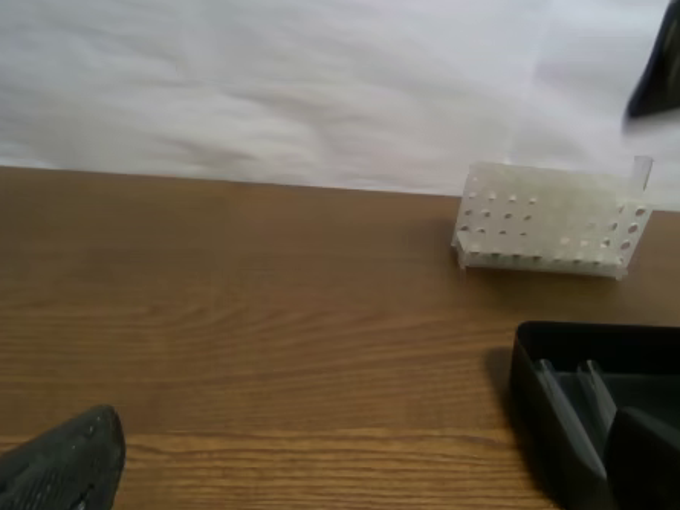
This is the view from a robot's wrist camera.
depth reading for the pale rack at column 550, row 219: 0.474 m
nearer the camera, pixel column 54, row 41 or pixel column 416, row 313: pixel column 416, row 313
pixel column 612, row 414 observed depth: 0.333 m
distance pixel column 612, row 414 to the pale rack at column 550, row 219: 0.204 m
